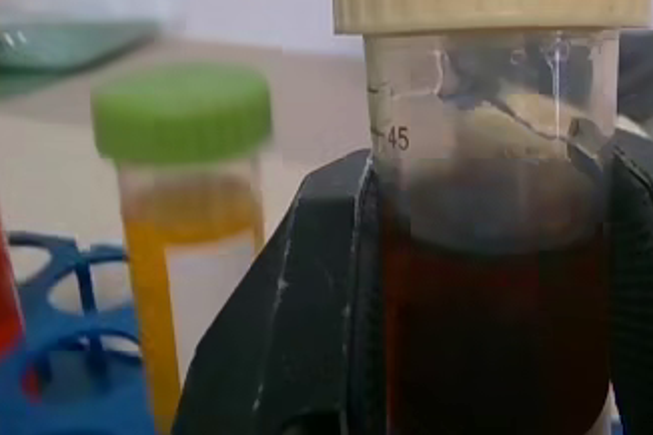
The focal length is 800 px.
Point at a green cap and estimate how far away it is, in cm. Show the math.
Pixel: (173, 115)
Edge pixels: (95, 118), (269, 110)
Apparent size = √((269 - 95)² + (118 - 110)²) = 174 px
Physical size ≈ 3.1 cm
Distance = focal length × physical size / apparent size = 800 × 3.1 / 174 = 14.3 cm
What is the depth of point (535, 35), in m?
0.075
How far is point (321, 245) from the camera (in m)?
0.073
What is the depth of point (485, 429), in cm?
8.2
